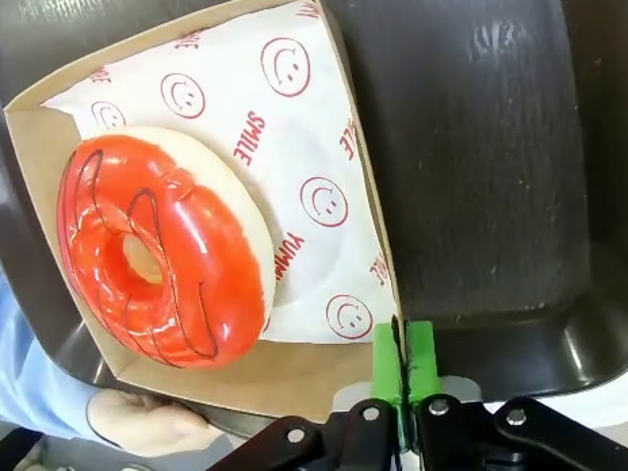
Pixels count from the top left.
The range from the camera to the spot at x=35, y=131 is 0.174 m.
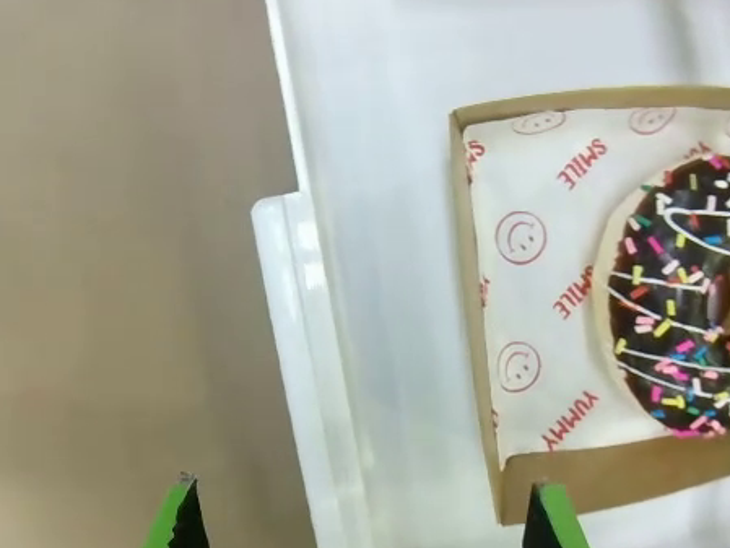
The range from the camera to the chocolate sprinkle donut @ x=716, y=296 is 0.173 m.
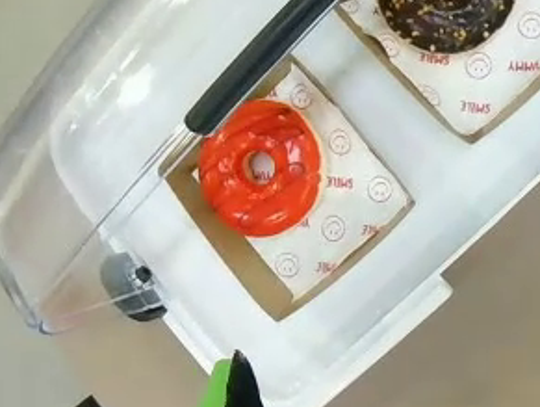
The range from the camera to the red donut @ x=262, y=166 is 0.484 m.
